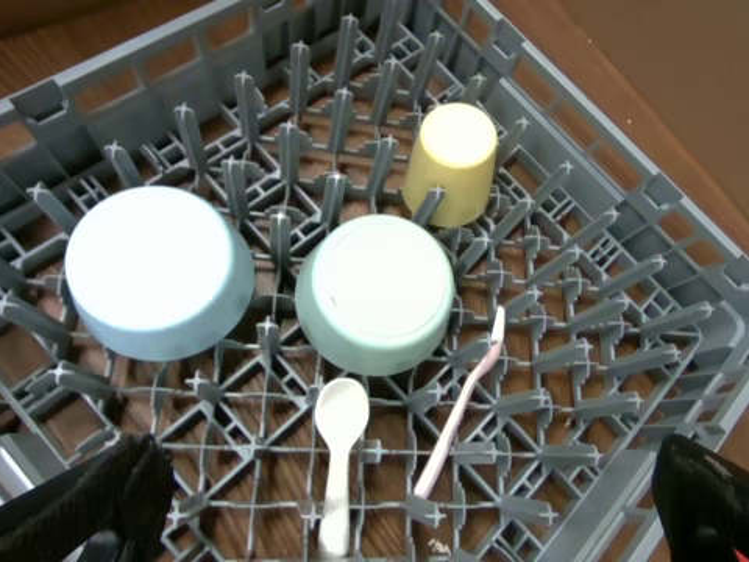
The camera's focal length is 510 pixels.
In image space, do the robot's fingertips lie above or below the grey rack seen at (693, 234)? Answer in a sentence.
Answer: In the 2D image, the robot's fingertips are below the grey rack seen at (693, 234).
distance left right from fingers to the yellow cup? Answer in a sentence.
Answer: The sideways correction needed to align the end effector with the yellow cup is 1.1 inches to the right.
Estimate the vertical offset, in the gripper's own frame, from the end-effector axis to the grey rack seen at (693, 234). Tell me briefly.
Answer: It's 3.2 inches down.
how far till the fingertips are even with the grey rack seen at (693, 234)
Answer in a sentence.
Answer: To be level with the grey rack, the gripper must still advance 13.1 inches.
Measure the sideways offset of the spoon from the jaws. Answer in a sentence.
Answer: The arm's lateral step to align the jaws with the spoon is 2.0 inches to the left.
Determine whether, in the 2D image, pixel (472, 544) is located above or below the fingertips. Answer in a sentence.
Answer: Pixel (472, 544) appears below the fingertips in the 2D image.
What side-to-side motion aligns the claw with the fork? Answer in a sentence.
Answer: Measured left/right from the fingertips, the fork sits 1.1 inches to the right.
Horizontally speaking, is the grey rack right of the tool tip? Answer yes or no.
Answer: yes
